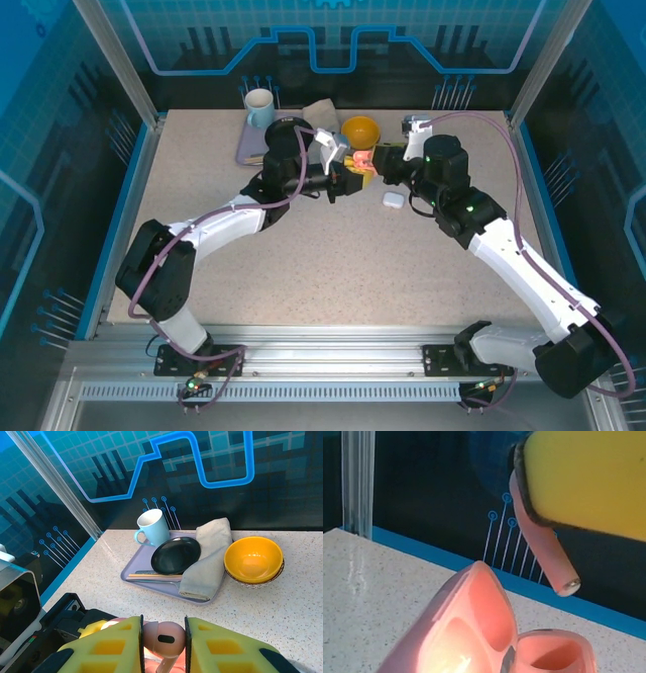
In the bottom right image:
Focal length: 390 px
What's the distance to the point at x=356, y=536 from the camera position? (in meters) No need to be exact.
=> 0.72m
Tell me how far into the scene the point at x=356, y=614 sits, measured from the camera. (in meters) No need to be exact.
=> 0.53m
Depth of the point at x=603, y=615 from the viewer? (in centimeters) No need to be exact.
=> 64cm
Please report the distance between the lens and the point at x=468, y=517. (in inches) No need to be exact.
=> 28in
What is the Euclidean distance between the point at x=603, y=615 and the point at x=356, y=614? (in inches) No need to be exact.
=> 15in
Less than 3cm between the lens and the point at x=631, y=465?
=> nope
